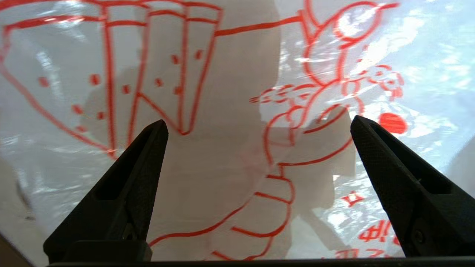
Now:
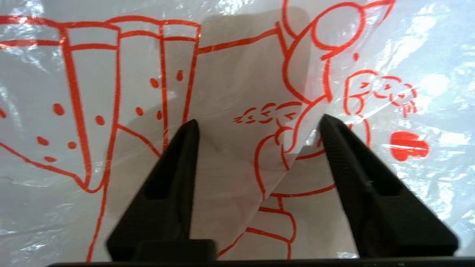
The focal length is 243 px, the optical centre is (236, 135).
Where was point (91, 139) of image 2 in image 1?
[118, 114]
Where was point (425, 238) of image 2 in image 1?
on the gripper
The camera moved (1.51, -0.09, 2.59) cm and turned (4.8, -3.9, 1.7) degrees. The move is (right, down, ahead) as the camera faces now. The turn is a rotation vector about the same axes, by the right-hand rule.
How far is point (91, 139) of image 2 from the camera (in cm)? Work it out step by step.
Same point in image 1: (118, 114)
Lens distortion: small
With the camera's turn undone = (118, 114) rotated by (-4.8, 3.9, -1.7) degrees = (138, 138)
Shift in x = 138 - 91 = 47 px
Pixels from centre = 138 - 236 = -98 px
Depth = (focal length * move right - pixels from centre * move ahead) / shift = (243 * 1.51 - (-98) * 2.59) / 47 = (366.93 - (-253.82)) / 47 = 620.75 / 47 = 13.2 cm
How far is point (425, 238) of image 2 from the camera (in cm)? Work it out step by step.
Same point in image 1: it moves with the camera, so can't triangulate
Estimated depth: about 6.7 cm
